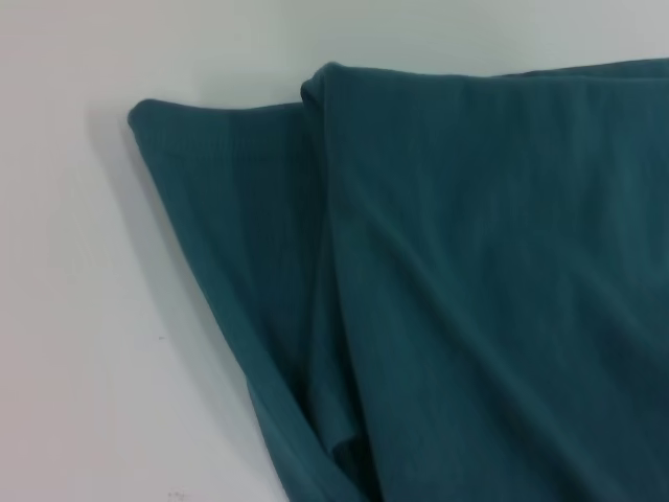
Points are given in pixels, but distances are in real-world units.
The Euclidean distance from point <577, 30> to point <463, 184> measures 15.2 centimetres.
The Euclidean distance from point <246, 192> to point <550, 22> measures 19.5 centimetres.
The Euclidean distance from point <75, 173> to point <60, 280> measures 4.0 centimetres.
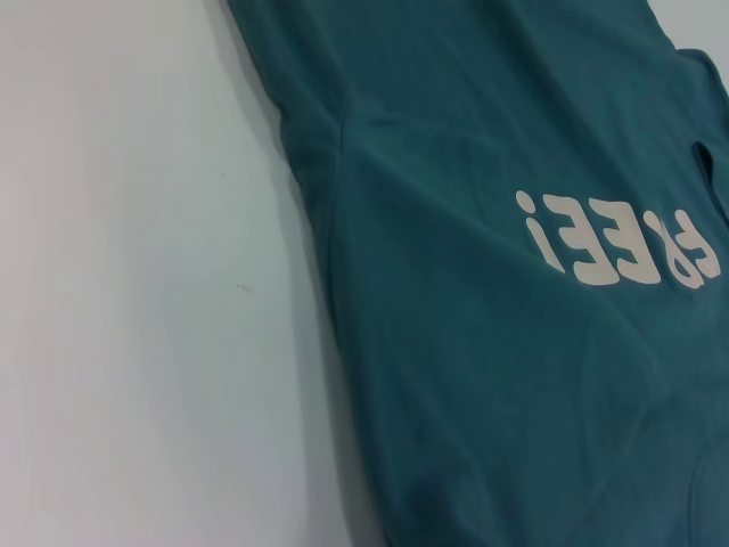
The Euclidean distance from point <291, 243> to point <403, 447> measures 8.3 centimetres.
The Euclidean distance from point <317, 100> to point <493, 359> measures 12.8 centimetres.
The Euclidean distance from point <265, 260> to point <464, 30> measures 23.2 centimetres.
